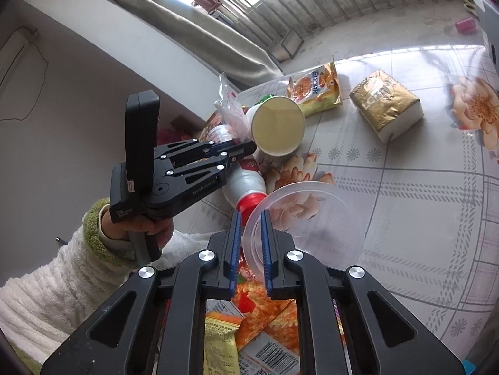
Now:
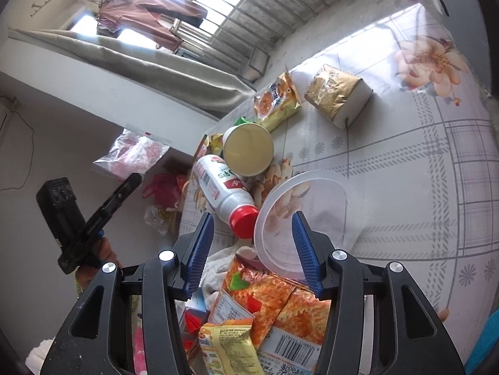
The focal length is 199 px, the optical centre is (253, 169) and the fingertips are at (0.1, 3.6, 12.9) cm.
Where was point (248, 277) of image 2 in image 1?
[245, 273]
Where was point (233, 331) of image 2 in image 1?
[218, 328]
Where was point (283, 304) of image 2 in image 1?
[279, 311]
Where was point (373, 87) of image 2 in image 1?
[424, 112]
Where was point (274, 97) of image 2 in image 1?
[313, 84]
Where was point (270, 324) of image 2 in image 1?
[260, 328]
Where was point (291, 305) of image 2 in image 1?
[287, 315]
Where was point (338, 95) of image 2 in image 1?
[391, 108]
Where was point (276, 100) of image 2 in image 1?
[315, 88]
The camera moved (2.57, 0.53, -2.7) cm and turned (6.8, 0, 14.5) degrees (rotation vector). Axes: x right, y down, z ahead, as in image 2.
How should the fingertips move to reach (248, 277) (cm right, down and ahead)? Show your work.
Same point in image 1: (245, 273)
Lens distortion: too large to triangulate
Estimated depth ≈ 17.8 cm
Right of the camera ≈ -0.5 cm
Down from the camera ≈ 10.8 cm
Offset = (right, down, depth) − fingertips = (-0.5, 10.8, 17.8) − (0.1, 3.6, 12.9) = (-0.6, 7.2, 4.9) cm
Would the fingertips close on that exact spot? no
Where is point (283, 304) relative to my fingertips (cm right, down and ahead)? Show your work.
Same point in image 1: (279, 311)
Lens distortion: too large to triangulate
Estimated depth ≈ 13.7 cm
Right of the camera ≈ 2.5 cm
Down from the camera ≈ 11.2 cm
Offset = (right, down, depth) − fingertips = (2.5, 11.2, 13.7) − (0.1, 3.6, 12.9) = (2.4, 7.6, 0.8) cm
Would the fingertips close on that exact spot? no
